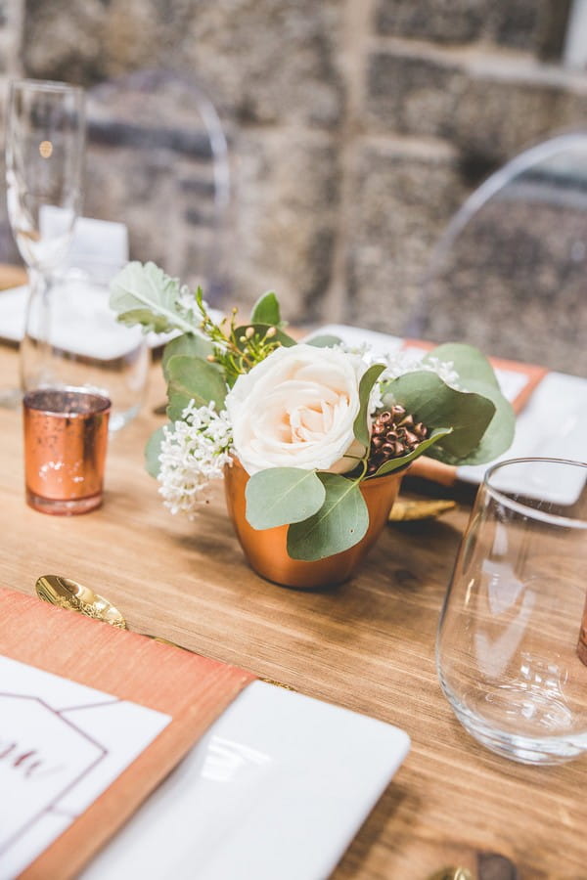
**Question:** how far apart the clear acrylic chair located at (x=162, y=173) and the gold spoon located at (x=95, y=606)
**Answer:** 114.8 cm

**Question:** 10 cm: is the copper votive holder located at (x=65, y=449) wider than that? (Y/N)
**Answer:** N

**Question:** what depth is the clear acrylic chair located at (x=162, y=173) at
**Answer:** 183.0 cm

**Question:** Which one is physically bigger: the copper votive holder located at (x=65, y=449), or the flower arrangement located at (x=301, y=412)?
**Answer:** The flower arrangement

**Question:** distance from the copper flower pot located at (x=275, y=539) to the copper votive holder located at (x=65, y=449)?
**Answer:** 15.0 cm

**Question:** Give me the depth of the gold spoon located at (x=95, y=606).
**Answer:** 77.0 cm

